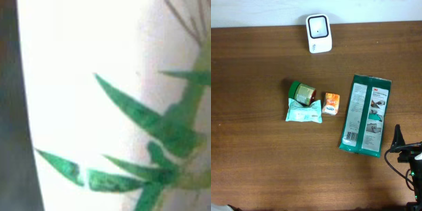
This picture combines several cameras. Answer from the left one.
| deeper of point (10, 4) and point (14, 124) | point (14, 124) |
| distance from camera to point (158, 23) | 6 cm |
| point (126, 85) observed depth | 6 cm |
| point (15, 133) camera range | 25 cm |
| proximity winner point (6, 57) vs point (148, 104) | point (148, 104) |
| true distance point (10, 4) to point (6, 57) | 3 cm |
